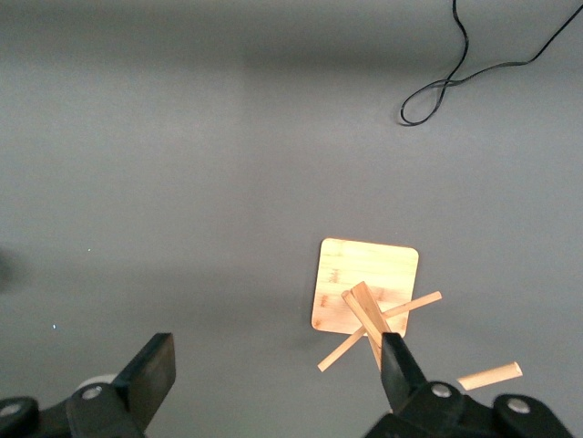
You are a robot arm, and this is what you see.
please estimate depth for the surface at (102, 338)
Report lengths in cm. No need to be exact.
Approx. 63 centimeters.
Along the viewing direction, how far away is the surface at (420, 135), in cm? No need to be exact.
Approx. 56 centimeters.
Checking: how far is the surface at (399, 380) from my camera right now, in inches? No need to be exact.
Approx. 5 inches.
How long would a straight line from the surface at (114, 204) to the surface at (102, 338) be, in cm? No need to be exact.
Approx. 24 centimeters.
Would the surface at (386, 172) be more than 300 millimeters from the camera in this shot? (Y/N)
Y.
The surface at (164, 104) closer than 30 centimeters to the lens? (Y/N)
N.
